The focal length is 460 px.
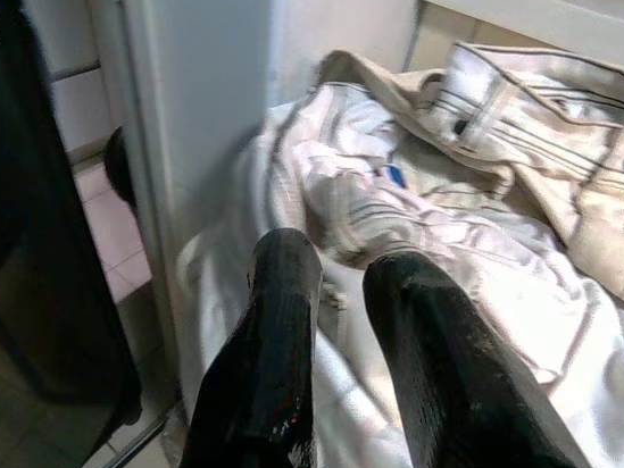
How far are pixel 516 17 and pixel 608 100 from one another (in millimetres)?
167

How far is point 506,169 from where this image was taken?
0.25m

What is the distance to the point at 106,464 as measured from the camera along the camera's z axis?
2.510 feet

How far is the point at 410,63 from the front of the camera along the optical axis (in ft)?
1.52

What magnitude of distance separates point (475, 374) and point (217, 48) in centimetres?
32.5

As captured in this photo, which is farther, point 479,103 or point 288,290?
point 479,103

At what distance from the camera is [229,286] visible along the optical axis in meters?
0.26

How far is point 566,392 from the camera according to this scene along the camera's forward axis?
17.8 cm

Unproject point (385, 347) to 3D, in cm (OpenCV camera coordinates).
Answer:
(1.4, 2.2, 9.0)

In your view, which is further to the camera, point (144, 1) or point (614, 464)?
point (144, 1)

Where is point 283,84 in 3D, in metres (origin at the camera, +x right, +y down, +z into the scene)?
(-0.020, -0.103, 0.317)

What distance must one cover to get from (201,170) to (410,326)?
14.74 inches

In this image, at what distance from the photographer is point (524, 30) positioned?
1.305 feet

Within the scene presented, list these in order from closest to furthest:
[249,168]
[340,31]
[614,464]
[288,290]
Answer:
1. [288,290]
2. [614,464]
3. [249,168]
4. [340,31]

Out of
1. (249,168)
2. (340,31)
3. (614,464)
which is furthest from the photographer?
(340,31)

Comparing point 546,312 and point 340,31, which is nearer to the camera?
point 546,312

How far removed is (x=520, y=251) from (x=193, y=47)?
0.889ft

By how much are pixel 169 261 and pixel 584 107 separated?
17.13 inches

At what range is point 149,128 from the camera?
424 mm

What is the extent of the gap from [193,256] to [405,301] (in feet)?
0.82

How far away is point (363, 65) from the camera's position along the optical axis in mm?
309

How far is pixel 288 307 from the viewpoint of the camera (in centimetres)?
7.2

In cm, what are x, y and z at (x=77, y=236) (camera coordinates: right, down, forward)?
(-25.6, 0.3, 49.8)
